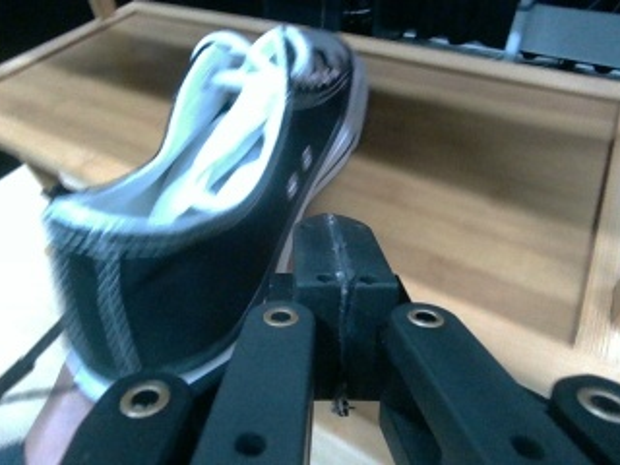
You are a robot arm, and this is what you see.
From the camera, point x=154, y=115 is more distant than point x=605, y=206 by 81mm.
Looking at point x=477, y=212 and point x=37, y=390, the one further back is point x=37, y=390.
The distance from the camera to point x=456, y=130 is 254mm.
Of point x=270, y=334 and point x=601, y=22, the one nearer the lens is point x=270, y=334.
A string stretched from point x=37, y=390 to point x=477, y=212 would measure 371mm.
